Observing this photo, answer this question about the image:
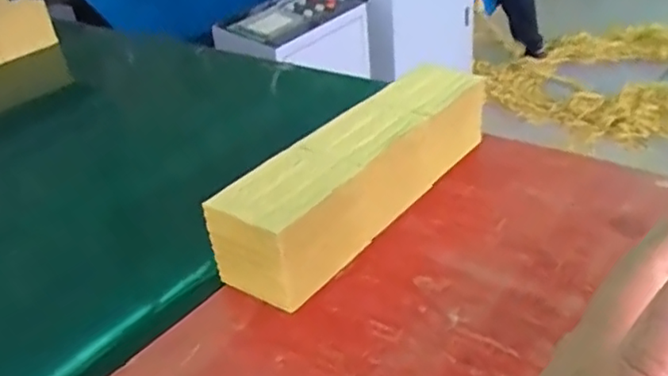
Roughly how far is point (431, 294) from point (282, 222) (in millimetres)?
196

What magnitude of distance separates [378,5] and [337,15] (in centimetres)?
28.5

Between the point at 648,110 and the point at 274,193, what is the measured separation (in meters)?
2.380

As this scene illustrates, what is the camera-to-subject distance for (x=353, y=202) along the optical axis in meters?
0.787

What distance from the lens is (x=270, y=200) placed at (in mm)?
731

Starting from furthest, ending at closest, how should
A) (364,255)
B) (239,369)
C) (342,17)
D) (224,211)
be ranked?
1. (342,17)
2. (364,255)
3. (224,211)
4. (239,369)

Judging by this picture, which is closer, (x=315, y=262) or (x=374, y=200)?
(x=315, y=262)

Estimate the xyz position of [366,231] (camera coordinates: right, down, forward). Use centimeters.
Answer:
(4.3, 5.6, 81.9)

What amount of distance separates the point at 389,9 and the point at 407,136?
1.733 m

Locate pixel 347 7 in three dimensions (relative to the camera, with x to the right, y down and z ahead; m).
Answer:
(0.052, -0.678, 2.376)

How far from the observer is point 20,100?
1.567 m

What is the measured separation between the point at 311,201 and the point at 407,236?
0.558ft

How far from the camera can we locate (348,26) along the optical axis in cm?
232.2

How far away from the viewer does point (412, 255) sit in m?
0.799

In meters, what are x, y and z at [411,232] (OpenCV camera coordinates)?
(0.102, 0.059, 0.836)

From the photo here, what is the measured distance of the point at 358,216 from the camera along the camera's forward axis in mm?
798

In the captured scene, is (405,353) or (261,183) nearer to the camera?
(405,353)

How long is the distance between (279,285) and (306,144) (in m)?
0.212

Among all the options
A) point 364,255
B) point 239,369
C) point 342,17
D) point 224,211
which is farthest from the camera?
point 342,17

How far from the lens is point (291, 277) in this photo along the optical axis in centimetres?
72.0

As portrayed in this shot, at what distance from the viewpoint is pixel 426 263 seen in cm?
78.5

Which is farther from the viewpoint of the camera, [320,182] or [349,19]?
[349,19]

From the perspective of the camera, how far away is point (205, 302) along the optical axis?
75.7 cm
